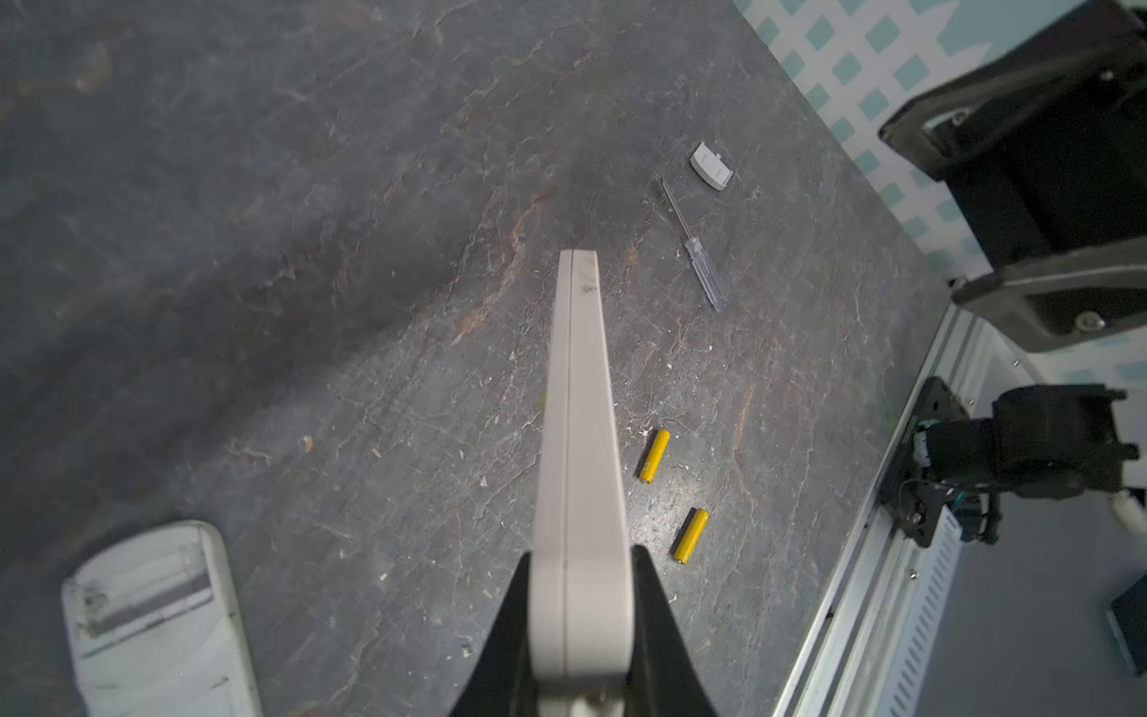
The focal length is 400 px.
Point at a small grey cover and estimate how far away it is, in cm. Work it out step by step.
Position in the image: (712, 165)
Edge pixels: (693, 154), (728, 180)
Size in pixels = √((728 - 693)² + (180 - 154)²) = 44 px
Physical size ≈ 5.0 cm
Distance = focal length × physical size / size in pixels = 400 × 5.0 / 44 = 45.5 cm
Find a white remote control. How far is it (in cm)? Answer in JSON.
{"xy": [168, 640], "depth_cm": 19.6}
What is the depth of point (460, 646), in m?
0.25
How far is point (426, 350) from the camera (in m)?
0.29
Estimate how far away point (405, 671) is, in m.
0.24
